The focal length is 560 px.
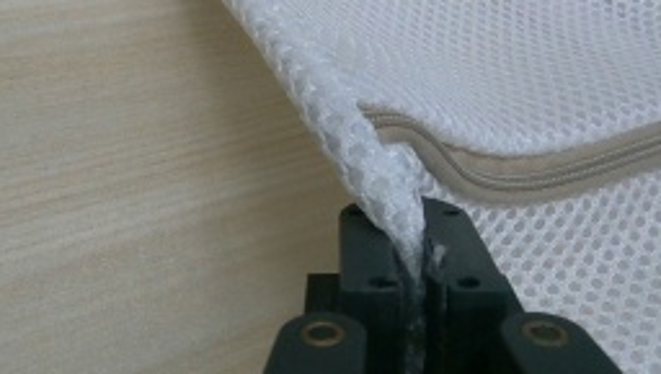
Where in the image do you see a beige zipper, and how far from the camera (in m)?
[631,135], 0.158 m

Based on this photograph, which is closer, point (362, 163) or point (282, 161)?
point (362, 163)

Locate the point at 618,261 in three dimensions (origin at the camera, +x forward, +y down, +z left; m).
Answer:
(0.141, 0.019, -0.074)

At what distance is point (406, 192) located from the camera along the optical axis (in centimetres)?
9.5

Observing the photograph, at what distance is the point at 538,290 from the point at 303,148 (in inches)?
2.77

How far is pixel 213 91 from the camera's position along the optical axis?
15.1cm

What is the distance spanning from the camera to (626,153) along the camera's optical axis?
157 mm

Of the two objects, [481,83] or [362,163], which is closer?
[362,163]

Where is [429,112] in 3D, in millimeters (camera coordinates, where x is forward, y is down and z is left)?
(143, -19, -25)

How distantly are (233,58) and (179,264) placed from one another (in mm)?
61

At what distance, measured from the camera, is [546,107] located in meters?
0.160

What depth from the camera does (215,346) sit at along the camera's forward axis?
12.5cm

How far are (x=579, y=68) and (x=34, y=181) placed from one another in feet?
0.502

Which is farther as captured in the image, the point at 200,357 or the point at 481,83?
the point at 481,83

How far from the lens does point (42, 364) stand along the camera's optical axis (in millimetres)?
113

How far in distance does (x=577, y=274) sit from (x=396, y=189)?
70 mm

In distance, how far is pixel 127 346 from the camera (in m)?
0.119

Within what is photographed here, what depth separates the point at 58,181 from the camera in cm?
12.9
